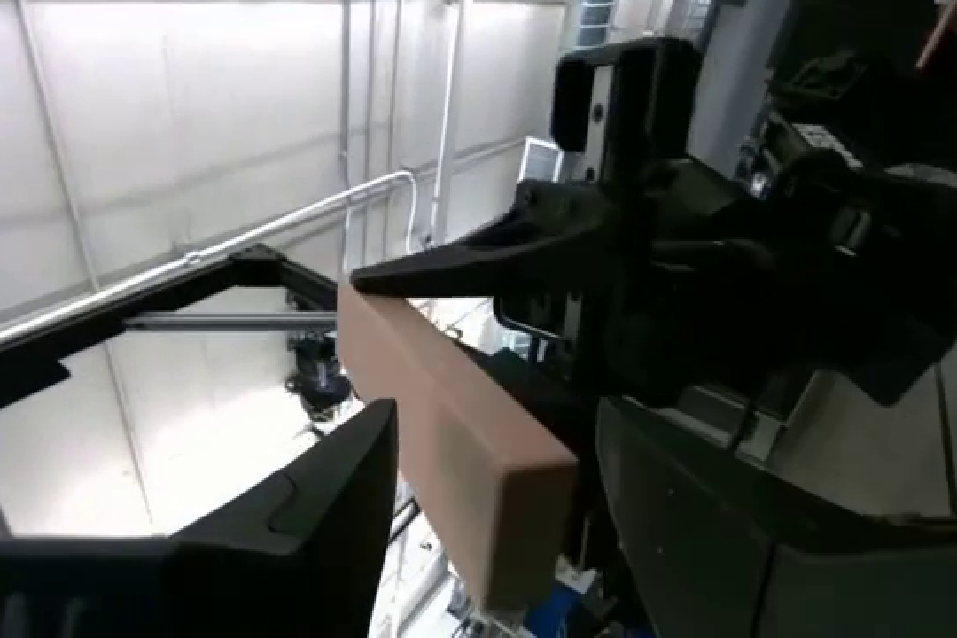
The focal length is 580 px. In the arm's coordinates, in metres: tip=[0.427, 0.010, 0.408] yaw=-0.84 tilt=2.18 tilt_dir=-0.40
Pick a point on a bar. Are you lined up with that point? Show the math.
Bar: at (456, 445)
Spot straight below the gripper: (504, 425)
Gap right in the picture ≈ -0.002 m
Gap up in the picture ≈ 0.011 m, after correcting for the viewing angle (in raw pixels, the point is below the landing spot)
Picture right, in the arm's axes = (cos(yaw), sin(yaw)) = (cos(-0.84), sin(-0.84)) = (0.667, -0.745)
Picture up, in the arm's axes = (-sin(yaw), cos(yaw)) = (0.745, 0.667)
Move = gap right × picture right + gap up × picture up = -0.002 × (0.667, -0.745) + 0.011 × (0.745, 0.667) = (0.007, 0.009) m
New position = tip + move = (0.427, 0.010) + (0.007, 0.009) = (0.434, 0.019) m
Length of the move = √(0.007² + 0.009²) = 0.011 m
Lined up (within 0.02 m)? 0.011 < 0.02, so yes
